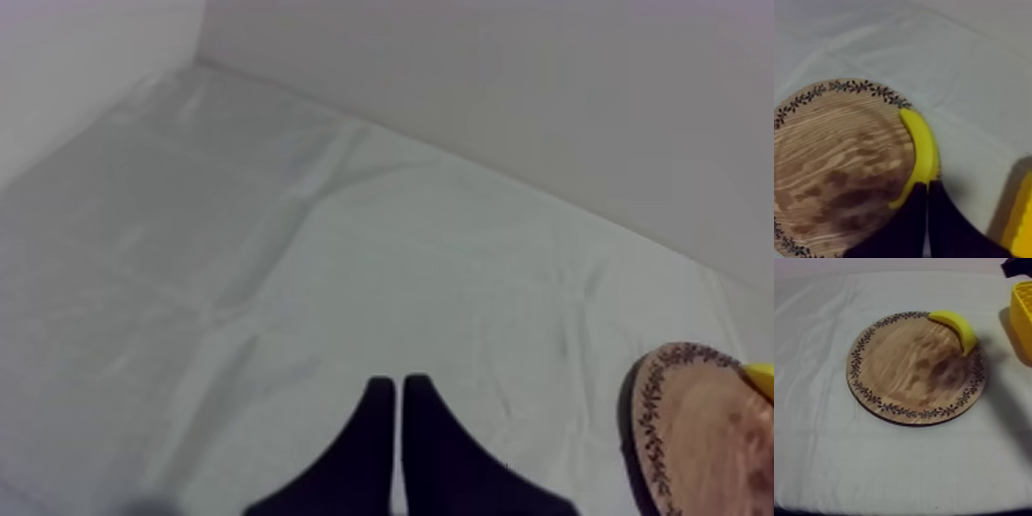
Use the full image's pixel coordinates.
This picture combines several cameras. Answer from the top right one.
### Of the point at (885, 46) and the banana at pixel (921, 152), which sits deeper in the scene? Tell me briefly.
Farther: the point at (885, 46)

### If I'm looking through this camera, how far away is the board at pixel (823, 164)? Tell me briefly.
It's 38.8 cm away.

### Check whether the distance from the camera to the point at (814, 230) is below 80 cm.
Yes

### how much further back is the point at (921, 39) compared to the point at (790, 138)
Tell me briefly.
8.1 cm.

### How far apart, point to point, are the banana at pixel (921, 152) and the board at pixel (823, 164)? Tell me briefly.
~15.0 cm

